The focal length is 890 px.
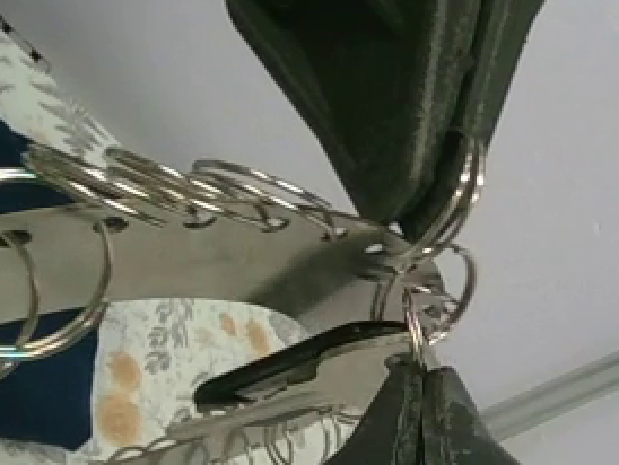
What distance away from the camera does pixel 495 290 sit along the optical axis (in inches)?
36.49

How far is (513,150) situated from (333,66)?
26.80 inches

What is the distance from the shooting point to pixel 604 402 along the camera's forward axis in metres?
0.974

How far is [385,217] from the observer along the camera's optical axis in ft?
0.459

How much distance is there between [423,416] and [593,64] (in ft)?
2.325

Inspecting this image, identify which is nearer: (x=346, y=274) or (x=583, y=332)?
(x=346, y=274)

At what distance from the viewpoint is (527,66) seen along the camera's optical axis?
770 millimetres

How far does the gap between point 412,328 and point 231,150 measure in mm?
709

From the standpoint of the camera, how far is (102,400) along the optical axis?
605mm

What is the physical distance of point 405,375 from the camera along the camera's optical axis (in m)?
0.137

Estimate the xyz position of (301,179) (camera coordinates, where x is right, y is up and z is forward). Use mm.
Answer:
(-6, 50, 858)

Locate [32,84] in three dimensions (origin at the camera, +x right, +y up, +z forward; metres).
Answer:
(-0.208, 0.112, 0.712)

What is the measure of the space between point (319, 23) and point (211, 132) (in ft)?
2.187

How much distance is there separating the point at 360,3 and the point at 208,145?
68.4cm

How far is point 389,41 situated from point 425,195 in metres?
0.032

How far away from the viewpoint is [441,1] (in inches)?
5.78

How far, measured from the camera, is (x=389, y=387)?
13.1cm

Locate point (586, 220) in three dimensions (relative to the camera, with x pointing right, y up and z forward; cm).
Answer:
(27.7, 1.3, 86.2)

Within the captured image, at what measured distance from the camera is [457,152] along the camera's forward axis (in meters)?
0.143

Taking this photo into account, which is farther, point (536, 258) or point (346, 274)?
point (536, 258)
